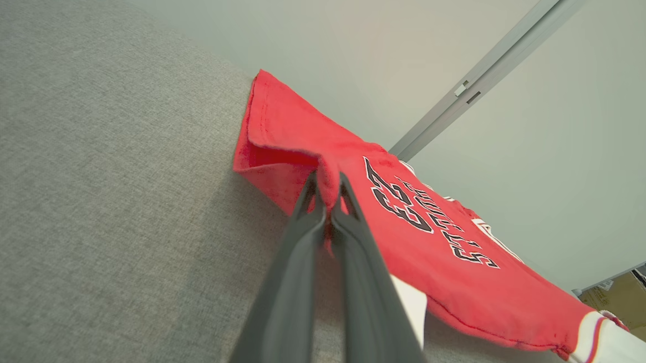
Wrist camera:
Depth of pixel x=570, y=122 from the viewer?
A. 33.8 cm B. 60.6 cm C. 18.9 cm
B
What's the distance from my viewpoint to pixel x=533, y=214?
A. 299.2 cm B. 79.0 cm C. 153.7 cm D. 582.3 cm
B
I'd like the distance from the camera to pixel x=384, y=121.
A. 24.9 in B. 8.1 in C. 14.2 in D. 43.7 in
A
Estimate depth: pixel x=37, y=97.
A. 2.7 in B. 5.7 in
B
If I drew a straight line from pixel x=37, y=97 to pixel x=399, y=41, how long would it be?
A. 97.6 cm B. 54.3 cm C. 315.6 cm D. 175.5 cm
B
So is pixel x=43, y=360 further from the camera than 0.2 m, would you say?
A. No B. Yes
A
